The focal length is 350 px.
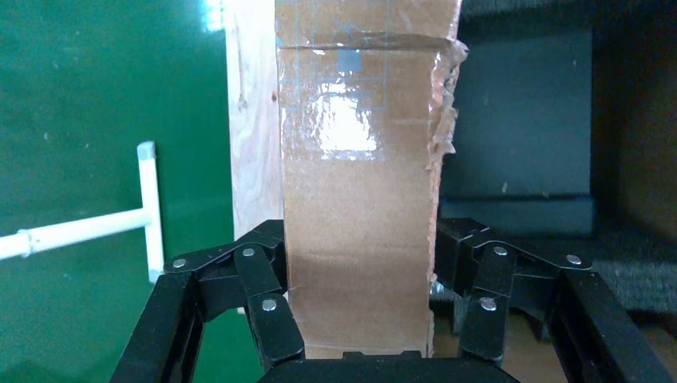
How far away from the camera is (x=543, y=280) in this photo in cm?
10.9

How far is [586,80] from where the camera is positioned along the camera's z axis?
0.328 meters

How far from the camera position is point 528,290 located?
4.37 inches

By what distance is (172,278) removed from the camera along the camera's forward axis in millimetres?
105

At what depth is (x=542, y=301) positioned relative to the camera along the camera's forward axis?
0.366 ft

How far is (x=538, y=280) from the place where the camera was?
0.357ft
